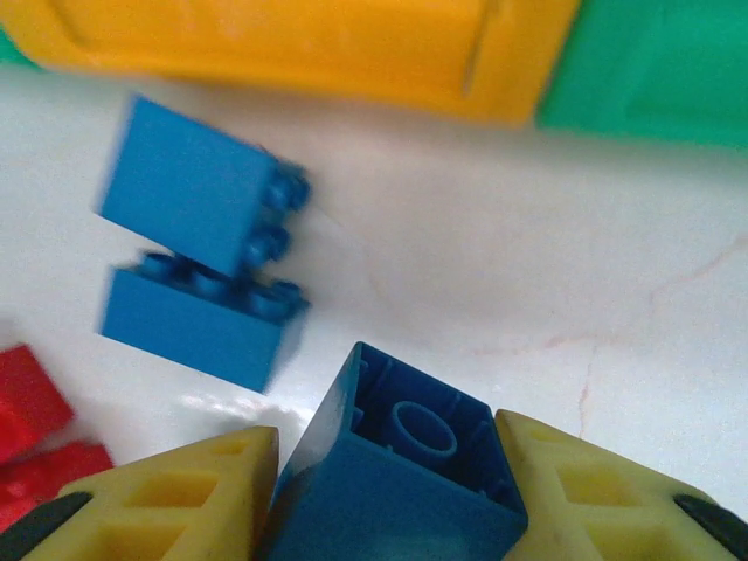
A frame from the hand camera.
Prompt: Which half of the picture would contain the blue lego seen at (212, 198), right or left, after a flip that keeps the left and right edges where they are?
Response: left

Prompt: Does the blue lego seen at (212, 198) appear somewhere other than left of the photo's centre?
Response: no

